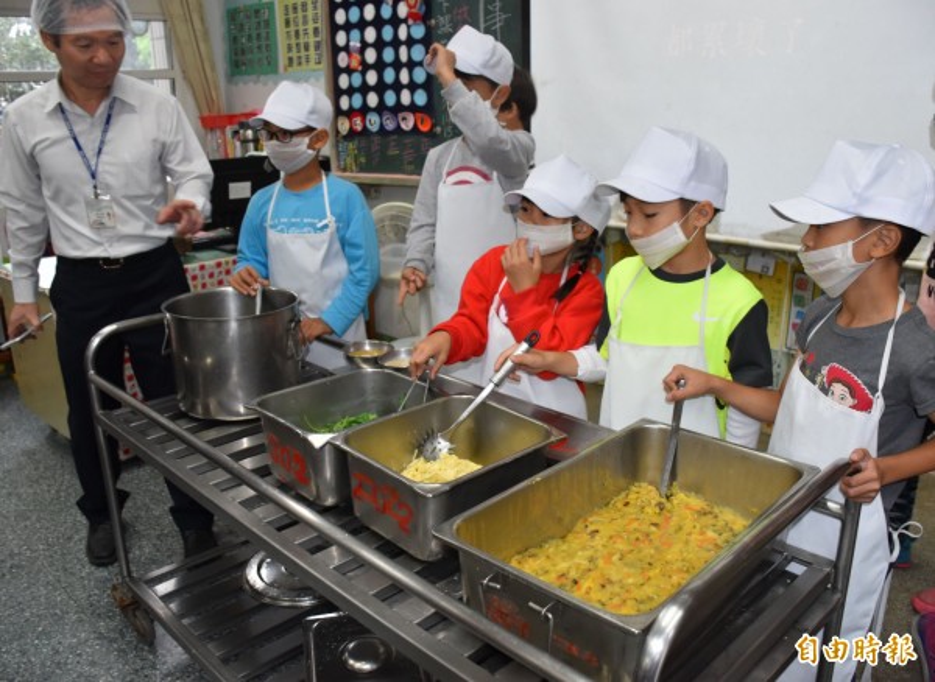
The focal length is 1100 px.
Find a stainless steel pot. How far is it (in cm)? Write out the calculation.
Position in the image: (232, 349)
Opposite edges: (175, 376), (299, 318)
Size in the image = √((299 - 175)² + (376 - 318)²) = 137 px
Physical size ≈ 27.9 cm
Depth = focal length × physical size / size in the image = 1100 × 27.9 / 137 = 224.0 cm
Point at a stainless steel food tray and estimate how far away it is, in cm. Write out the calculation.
Position in the image: (440, 500)
Opposite edges: (351, 497), (552, 427)
Size in the image = √((552 - 351)² + (497 - 427)²) = 213 px
Physical size ≈ 35.8 cm
Depth = focal length × physical size / size in the image = 1100 × 35.8 / 213 = 184.9 cm
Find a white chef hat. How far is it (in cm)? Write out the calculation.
Position in the image: (672, 170)
Opposite edges: (599, 186), (726, 168)
Size in the image = √((726 - 599)² + (186 - 168)²) = 128 px
Physical size ≈ 25.5 cm
Depth = focal length × physical size / size in the image = 1100 × 25.5 / 128 = 219.1 cm
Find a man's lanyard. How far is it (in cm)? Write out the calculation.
Position in the image: (100, 144)
Opposite edges: (95, 198), (111, 98)
Size in the image = √((111 - 95)² + (198 - 98)²) = 101 px
Physical size ≈ 25.3 cm
Depth = focal length × physical size / size in the image = 1100 × 25.3 / 101 = 275.5 cm
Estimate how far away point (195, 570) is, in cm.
269.1
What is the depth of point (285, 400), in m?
2.146
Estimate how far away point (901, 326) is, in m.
1.946
